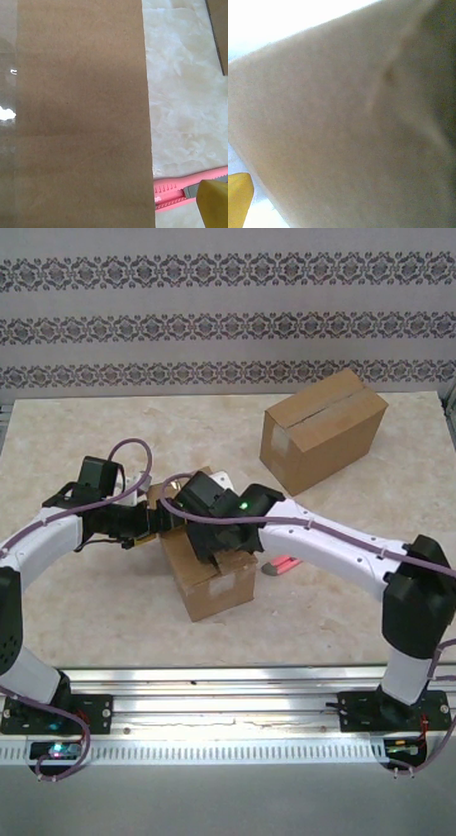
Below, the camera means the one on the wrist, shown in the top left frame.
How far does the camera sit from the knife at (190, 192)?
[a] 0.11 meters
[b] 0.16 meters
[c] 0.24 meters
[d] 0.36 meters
[c]
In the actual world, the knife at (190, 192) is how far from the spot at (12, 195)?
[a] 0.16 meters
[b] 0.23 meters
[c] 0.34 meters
[b]
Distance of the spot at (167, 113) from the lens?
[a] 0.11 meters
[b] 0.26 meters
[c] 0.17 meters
[b]
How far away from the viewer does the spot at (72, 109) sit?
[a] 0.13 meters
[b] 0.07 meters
[b]
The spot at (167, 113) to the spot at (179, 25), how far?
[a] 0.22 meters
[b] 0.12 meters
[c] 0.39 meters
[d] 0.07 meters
[b]
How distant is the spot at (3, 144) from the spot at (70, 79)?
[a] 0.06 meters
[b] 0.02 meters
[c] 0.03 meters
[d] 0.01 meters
[c]
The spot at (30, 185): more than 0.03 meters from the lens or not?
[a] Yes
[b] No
[a]
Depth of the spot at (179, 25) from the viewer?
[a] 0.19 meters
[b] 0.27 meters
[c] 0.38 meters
[b]
